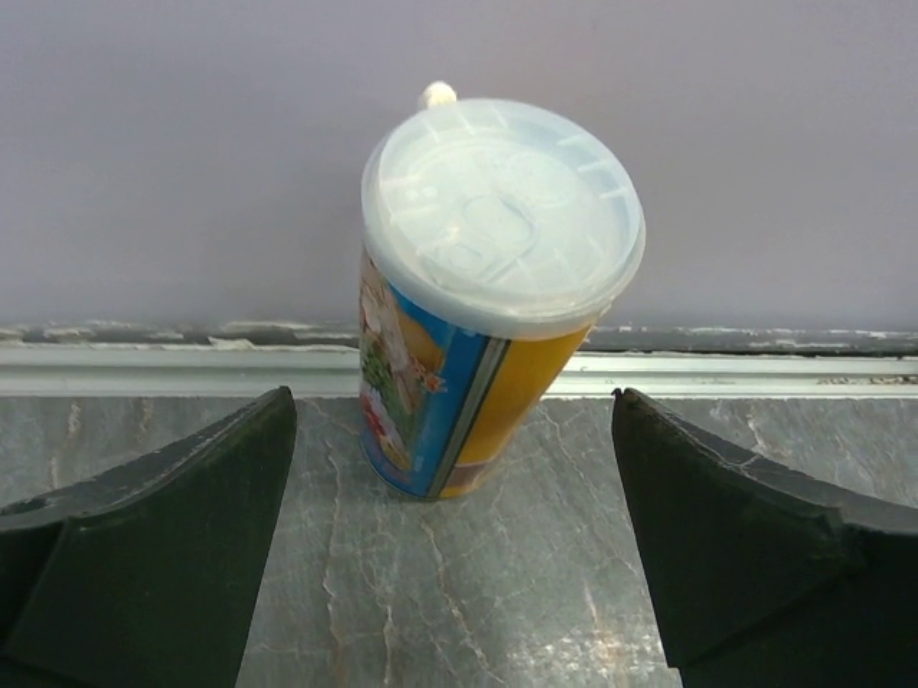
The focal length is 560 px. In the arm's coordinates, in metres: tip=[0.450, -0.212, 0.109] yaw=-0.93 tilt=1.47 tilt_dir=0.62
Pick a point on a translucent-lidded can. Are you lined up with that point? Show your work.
Translucent-lidded can: at (505, 215)
Spot straight below the gripper: (452, 409)
Offset right in the image ≈ 0.006 m
Offset up in the image ≈ 0.023 m
Image right, in the arm's axes = (cos(yaw), sin(yaw)) = (cos(-0.93), sin(-0.93)) = (0.598, -0.802)
Image up, in the arm's axes = (-sin(yaw), cos(yaw)) = (0.802, 0.598)
Move = offset right × image right + offset up × image up = 0.006 × (0.598, -0.802) + 0.023 × (0.802, 0.598) = (0.022, 0.009) m
New position = tip + move = (0.450, -0.212) + (0.022, 0.009) = (0.472, -0.203) m
Distance to move = √(0.022² + 0.009²) = 0.024 m
Lined up (within 0.02 m)? 0.024 ≥ 0.02, so no
